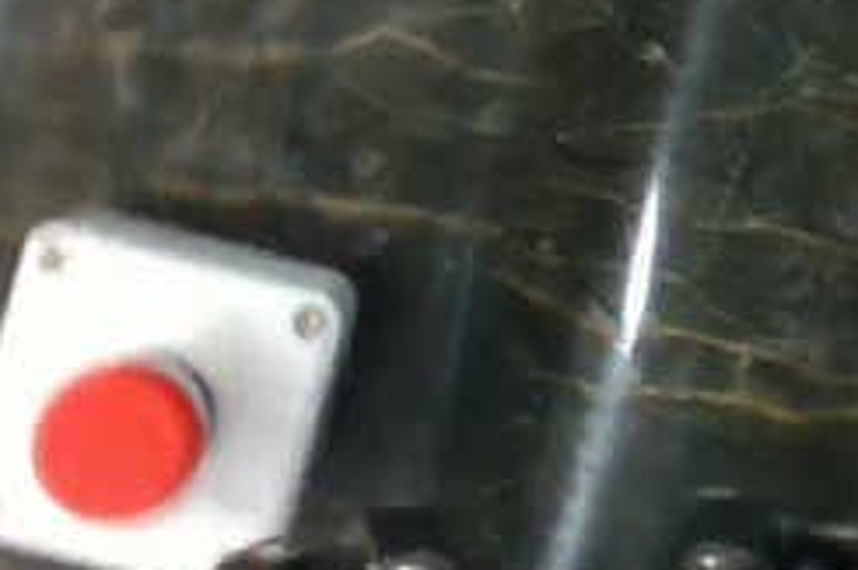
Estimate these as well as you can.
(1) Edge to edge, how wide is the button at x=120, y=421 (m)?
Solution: Around 0.034 meters, I'd say.
